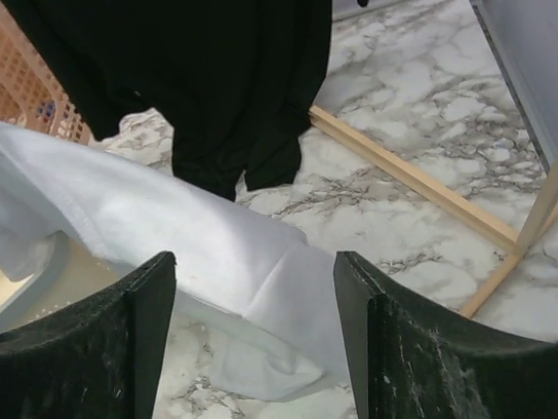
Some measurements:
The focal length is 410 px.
the spot at pixel x=325, y=156 camera depth - 64.8 centimeters
lens-to-spot at pixel x=119, y=363 distance - 9.1 centimeters
the spot at pixel x=3, y=350 z distance from camera - 6.0 centimeters
the spot at pixel x=403, y=333 distance from lens - 7.8 centimeters
which nearer the spot at pixel x=211, y=109 or the spot at pixel x=510, y=260 - the spot at pixel x=510, y=260
the spot at pixel x=168, y=345 camera depth - 58.3 centimeters
the spot at pixel x=510, y=260 / the spot at pixel x=119, y=363 distance - 49.1 centimeters
the spot at pixel x=211, y=109 ↔ the spot at pixel x=325, y=156 distance - 20.0 centimeters
